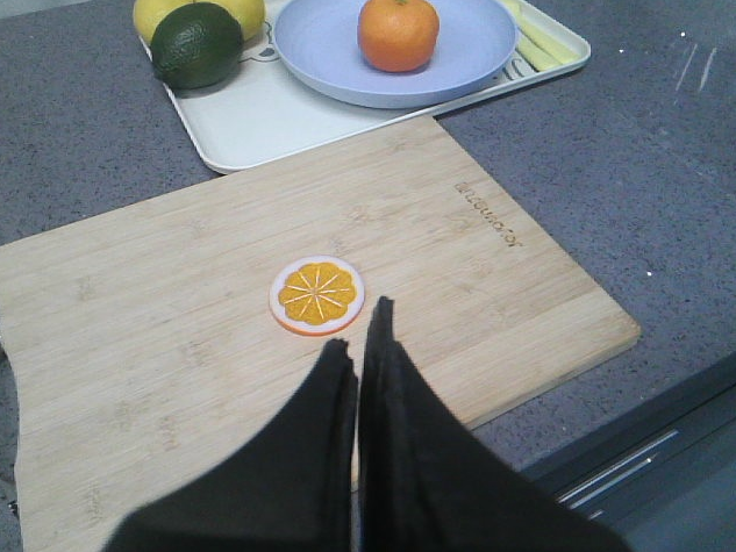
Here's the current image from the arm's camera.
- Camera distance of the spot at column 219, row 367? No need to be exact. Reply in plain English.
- I'd say 32 cm.
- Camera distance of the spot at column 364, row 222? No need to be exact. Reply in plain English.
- I'd say 39 cm.
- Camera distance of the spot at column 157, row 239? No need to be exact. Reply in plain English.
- I'd say 38 cm.
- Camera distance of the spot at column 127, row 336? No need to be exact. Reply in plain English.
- I'd say 33 cm.
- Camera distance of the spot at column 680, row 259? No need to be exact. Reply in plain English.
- I'd say 38 cm.
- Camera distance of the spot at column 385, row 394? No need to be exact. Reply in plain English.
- I'd say 10 cm.
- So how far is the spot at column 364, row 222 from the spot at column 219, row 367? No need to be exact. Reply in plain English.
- Estimated: 14 cm.
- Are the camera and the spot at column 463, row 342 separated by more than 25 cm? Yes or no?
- Yes
